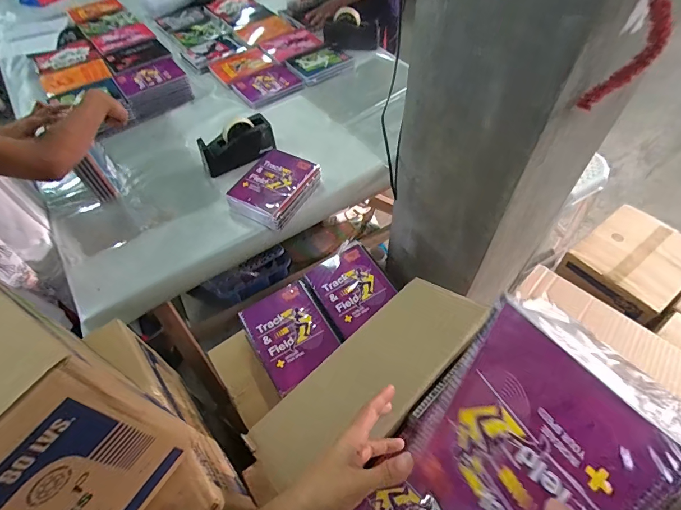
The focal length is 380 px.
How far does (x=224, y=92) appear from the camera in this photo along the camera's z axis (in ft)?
4.53

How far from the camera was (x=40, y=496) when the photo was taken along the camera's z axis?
0.985 ft

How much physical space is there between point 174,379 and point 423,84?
70.2 cm

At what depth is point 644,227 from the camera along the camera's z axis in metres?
1.68

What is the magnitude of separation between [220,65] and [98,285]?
3.529ft

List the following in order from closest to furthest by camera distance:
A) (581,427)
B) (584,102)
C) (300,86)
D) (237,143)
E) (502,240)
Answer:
(581,427) → (584,102) → (502,240) → (237,143) → (300,86)

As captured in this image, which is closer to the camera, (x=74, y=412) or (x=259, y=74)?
(x=74, y=412)

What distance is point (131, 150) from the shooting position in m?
1.26

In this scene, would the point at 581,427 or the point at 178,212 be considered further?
the point at 178,212

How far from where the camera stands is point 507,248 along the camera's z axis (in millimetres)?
865

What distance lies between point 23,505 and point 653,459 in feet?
1.39

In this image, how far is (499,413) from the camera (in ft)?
0.98

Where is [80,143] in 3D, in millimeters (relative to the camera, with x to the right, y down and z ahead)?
(-566, -244, 831)

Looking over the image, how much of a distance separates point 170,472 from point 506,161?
66.4cm

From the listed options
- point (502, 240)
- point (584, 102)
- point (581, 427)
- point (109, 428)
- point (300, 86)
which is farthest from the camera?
point (300, 86)

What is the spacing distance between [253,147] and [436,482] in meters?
0.95

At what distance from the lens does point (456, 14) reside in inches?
22.71

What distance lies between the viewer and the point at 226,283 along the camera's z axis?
155.5 centimetres

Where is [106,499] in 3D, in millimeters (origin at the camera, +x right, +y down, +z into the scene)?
(-231, 242, 378)

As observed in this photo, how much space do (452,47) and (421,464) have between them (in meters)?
0.65

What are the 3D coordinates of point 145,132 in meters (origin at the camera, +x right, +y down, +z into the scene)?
(-0.649, -0.407, 1.268)

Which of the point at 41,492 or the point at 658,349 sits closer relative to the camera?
the point at 41,492

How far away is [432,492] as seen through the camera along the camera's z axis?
1.865 ft
